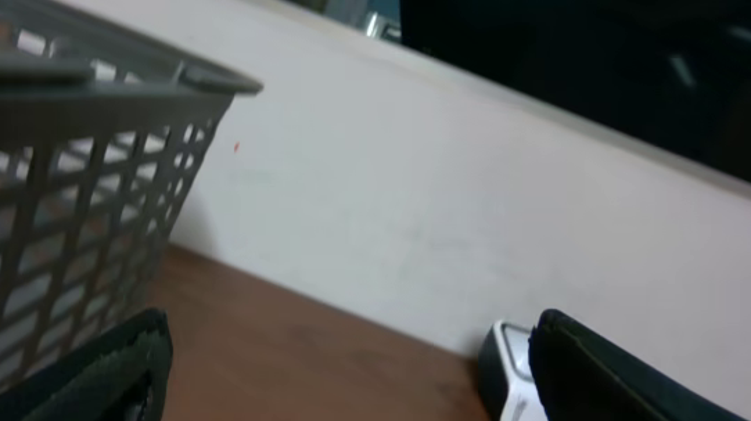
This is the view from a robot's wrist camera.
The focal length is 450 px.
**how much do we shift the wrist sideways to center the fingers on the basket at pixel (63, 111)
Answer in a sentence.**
The sideways correction needed to align the end effector with the basket at pixel (63, 111) is 3.8 in left.

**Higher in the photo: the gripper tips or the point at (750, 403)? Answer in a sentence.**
In the photo, the gripper tips appear higher than the point at (750, 403).

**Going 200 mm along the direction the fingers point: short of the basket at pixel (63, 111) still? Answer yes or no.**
No.

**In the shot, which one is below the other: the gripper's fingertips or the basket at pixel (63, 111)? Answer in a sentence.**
The gripper's fingertips appear below the basket at pixel (63, 111) in the shot.

